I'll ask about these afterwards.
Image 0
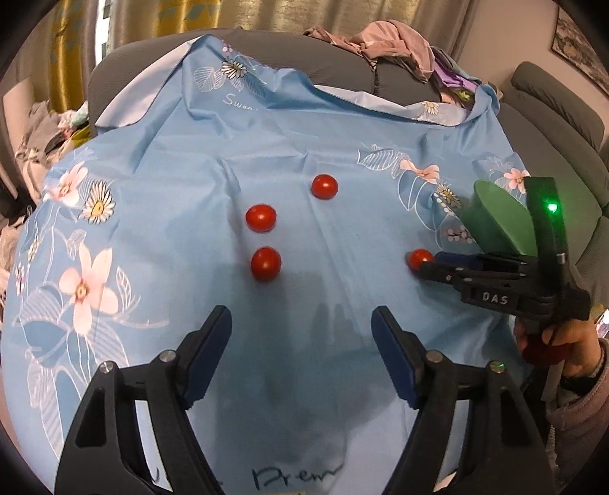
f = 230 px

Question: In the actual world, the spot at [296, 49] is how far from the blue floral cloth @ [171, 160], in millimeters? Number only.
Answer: 440

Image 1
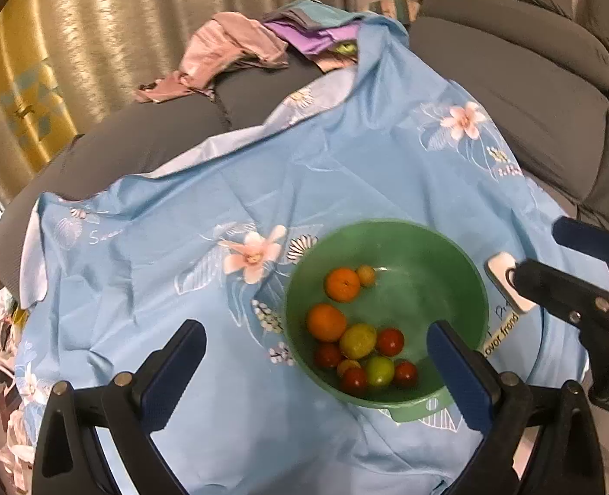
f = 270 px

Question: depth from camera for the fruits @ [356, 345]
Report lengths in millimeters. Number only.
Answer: 257

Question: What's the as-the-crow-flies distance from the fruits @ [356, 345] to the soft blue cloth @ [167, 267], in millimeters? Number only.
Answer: 312

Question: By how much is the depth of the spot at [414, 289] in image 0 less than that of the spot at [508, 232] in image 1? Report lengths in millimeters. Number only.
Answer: 134

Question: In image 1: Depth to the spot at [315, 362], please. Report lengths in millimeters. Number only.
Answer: 261

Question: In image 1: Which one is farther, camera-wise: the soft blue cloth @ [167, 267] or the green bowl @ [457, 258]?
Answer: soft blue cloth

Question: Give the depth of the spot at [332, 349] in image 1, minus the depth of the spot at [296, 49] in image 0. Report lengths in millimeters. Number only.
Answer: -147

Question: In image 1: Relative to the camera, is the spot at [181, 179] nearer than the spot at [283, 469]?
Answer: No

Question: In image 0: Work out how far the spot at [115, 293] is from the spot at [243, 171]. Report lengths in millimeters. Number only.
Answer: 197

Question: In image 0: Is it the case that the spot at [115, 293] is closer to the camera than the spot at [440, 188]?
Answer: Yes

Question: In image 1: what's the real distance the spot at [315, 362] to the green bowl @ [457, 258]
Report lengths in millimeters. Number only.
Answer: 190

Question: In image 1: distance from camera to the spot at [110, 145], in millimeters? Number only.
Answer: 438

